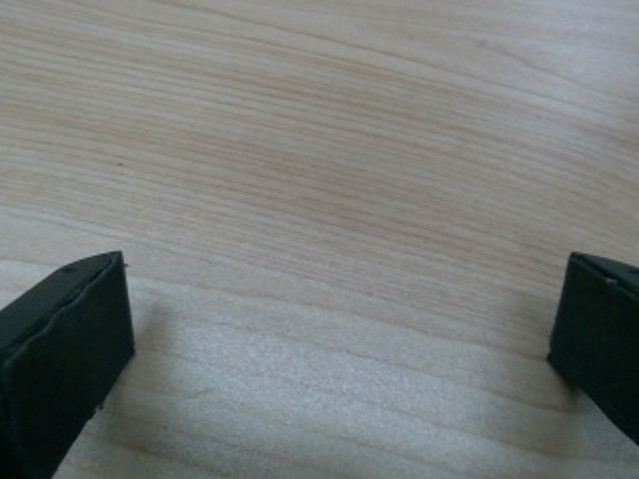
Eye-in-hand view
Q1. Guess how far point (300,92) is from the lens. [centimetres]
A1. Approximately 12.7 centimetres.

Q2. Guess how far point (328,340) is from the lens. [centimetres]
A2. Approximately 9.5 centimetres.

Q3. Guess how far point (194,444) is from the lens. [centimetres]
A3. Approximately 8.5 centimetres.

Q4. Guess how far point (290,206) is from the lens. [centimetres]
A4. Approximately 11.0 centimetres.

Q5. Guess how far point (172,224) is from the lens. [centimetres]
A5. Approximately 10.7 centimetres.

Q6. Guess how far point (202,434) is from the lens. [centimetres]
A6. Approximately 8.6 centimetres.

